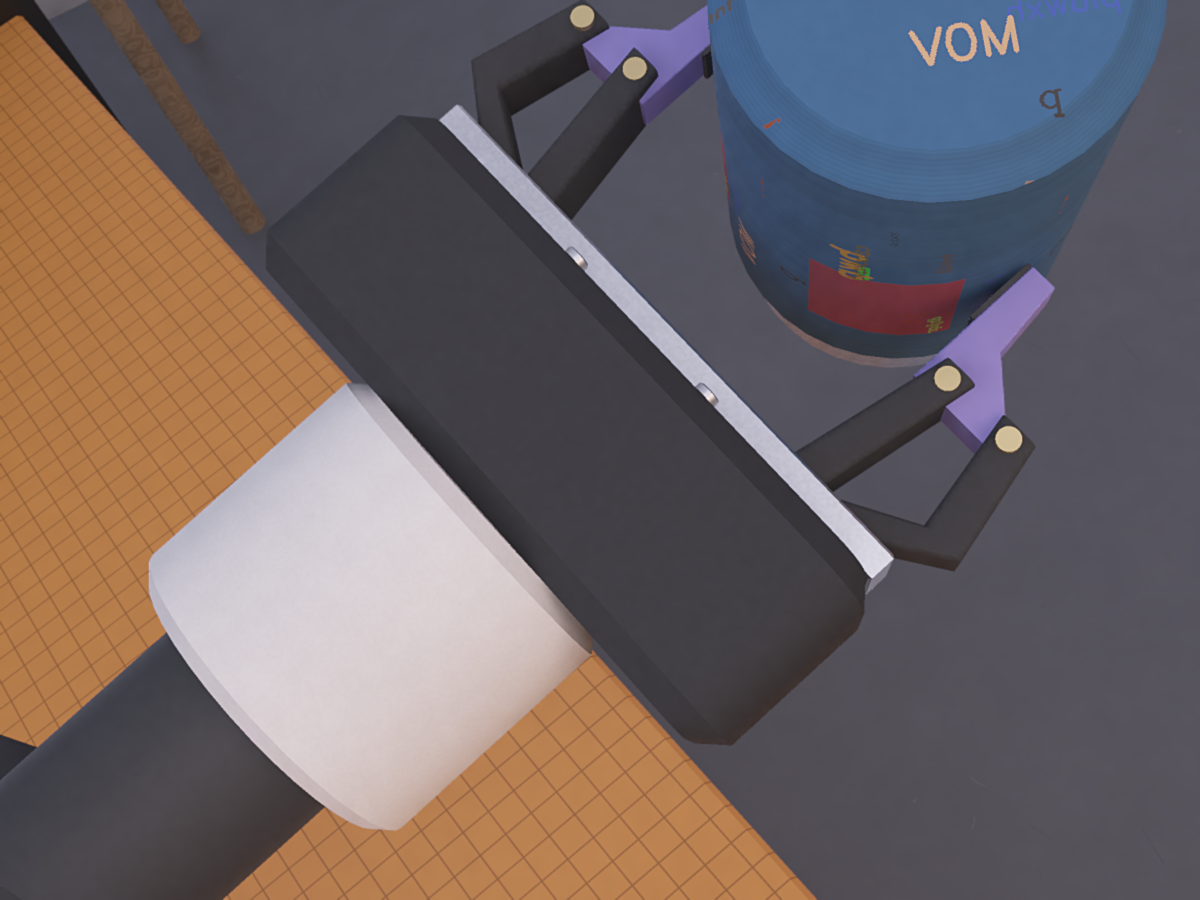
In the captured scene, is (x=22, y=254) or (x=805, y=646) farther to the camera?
(x=22, y=254)

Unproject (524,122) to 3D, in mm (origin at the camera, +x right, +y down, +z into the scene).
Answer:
(-81, -351, 1706)

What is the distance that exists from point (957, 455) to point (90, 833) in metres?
1.120

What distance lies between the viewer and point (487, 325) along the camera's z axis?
273 millimetres

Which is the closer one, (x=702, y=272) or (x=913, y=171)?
(x=913, y=171)

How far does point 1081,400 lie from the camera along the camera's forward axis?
1.317m

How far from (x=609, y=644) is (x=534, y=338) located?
0.054 m

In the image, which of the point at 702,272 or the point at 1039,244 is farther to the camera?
the point at 702,272

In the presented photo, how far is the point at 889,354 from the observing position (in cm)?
32.7

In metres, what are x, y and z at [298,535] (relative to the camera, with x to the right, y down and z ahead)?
(-0.050, 0.014, 0.264)

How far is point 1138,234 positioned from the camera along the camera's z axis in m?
1.397

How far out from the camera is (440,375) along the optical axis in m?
0.273

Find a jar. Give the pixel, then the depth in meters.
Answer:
[914,152], 0.238 meters

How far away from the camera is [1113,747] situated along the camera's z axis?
1144mm

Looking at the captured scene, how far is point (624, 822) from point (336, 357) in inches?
45.55

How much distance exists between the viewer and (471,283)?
275mm

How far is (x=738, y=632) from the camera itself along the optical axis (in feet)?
0.845

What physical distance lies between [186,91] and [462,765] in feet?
5.770
